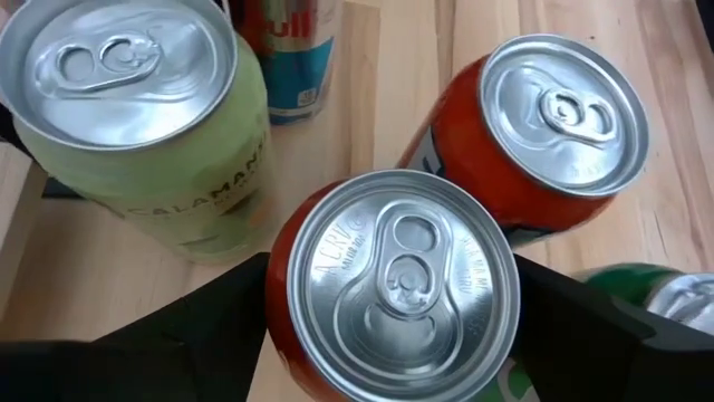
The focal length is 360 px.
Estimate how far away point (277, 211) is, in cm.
19.2
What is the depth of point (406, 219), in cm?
8.4
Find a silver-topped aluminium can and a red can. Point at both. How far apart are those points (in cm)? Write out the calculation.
Silver-topped aluminium can: pixel (561, 105), depth ≈ 10.3 cm
Red can: pixel (533, 134), depth ≈ 10.0 cm
Difference across the image ≈ 1.3 cm
Depth difference = 10.3 − 10.0 = 0.3 cm
Total distance = √(difference across the image² + depth difference²) = √(1.3² + 0.3²) = 1.3 cm
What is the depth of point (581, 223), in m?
0.107
